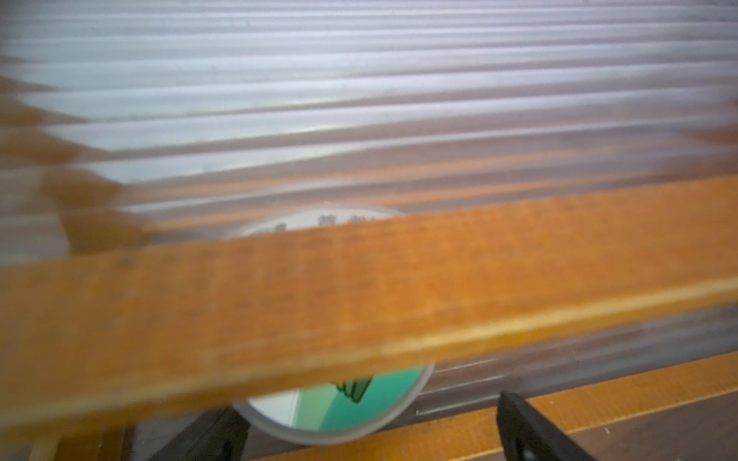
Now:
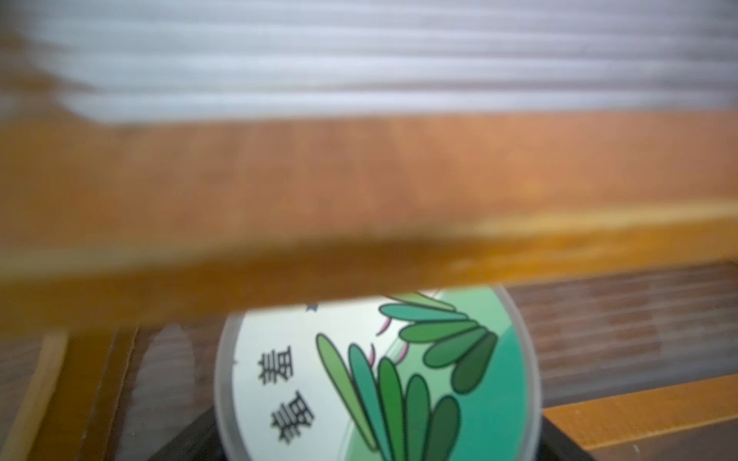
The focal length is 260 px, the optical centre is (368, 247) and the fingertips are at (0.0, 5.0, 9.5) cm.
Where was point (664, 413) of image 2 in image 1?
[631, 399]
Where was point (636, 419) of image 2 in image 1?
[605, 406]
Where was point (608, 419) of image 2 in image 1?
[579, 408]
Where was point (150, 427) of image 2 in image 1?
[160, 433]
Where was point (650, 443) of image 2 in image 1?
[619, 426]
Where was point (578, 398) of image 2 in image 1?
[554, 388]
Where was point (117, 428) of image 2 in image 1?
[129, 436]
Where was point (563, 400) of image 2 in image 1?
[541, 391]
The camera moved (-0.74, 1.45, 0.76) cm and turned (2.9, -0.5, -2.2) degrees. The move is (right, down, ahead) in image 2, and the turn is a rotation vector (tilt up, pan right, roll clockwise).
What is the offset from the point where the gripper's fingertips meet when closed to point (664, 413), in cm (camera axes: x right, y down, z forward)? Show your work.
In image 1: (631, 399)
Lens distortion: small
Without the rotation = (631, 399) rotated by (-2.9, 0.5, 2.2) degrees = (638, 429)
Parallax in x = 638 - 664 = -26 px
Pixels from centre = 638 - 368 = 270 px
Depth = (focal length * move right - pixels from centre * move ahead) / parallax = (260 * (-0.74) - 270 * 0.76) / (-26) = (-192.4 - 205.2) / (-26) = -397.6 / (-26) = 15.3 cm
Right of the camera: about 17.5 cm
Down from the camera: about 9.1 cm
From the fingertips = (right, down, depth) - fingertips = (17.5, 9.1, 15.3) - (0.0, 5.0, 9.5) = (17.5, 4.1, 5.8) cm
Would the fingertips close on that exact spot? no
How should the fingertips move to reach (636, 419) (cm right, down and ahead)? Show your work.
In image 1: (605, 406)
Lens distortion: small
Without the rotation = (605, 406) rotated by (-2.9, 0.5, 2.2) degrees = (611, 436)
Parallax in x = 611 - 636 = -25 px
Pixels from centre = 611 - 368 = 243 px
Depth = (focal length * move right - pixels from centre * move ahead) / parallax = (260 * (-0.74) - 243 * 0.76) / (-25) = (-192.4 - 184.68) / (-25) = -377.08 / (-25) = 15.1 cm
Right of the camera: about 15.7 cm
Down from the camera: about 9.3 cm
From the fingertips = (right, down, depth) - fingertips = (15.7, 9.3, 15.1) - (0.0, 5.0, 9.5) = (15.7, 4.3, 5.6) cm
Would the fingertips close on that exact spot? no
